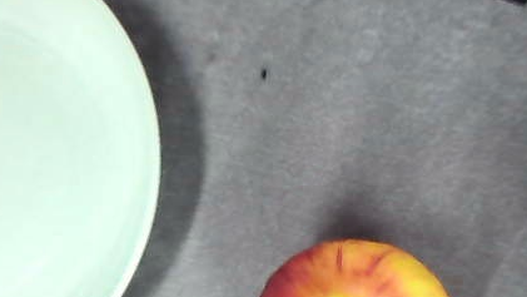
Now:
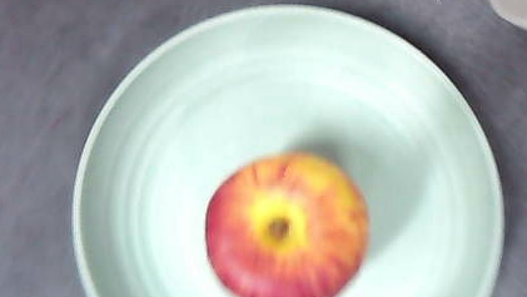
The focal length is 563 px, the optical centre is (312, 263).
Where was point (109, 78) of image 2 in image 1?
out of view
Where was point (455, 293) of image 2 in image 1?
[140, 183]
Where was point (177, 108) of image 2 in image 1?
out of view
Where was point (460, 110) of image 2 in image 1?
out of view
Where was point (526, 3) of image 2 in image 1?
out of view
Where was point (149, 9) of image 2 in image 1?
out of view
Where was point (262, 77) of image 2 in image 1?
out of view
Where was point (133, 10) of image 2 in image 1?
out of view
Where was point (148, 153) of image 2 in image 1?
out of view
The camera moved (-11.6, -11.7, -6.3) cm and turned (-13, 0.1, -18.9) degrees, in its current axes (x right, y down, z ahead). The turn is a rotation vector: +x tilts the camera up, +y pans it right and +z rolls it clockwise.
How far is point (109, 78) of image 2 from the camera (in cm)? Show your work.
Same point in image 1: out of view, so can't triangulate
Depth by eye: about 28.2 cm
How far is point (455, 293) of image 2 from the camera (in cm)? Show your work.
Same point in image 1: (140, 183)
Lens distortion: small
With the camera's turn undone = (140, 183) rotated by (13, -0.1, 18.9) degrees = (186, -9)
Disparity in y = -9 - 293 = -302 px
Pixels from centre = -9 - 263 = -272 px
Depth = (focal length * move down - pixels from centre * move ahead) / disparity = (563 * (-11.7) - (-272) * (-6.3)) / (-302) = (-6587.1 - 1713.6) / (-302) = -8300.7 / (-302) = 27.5 cm
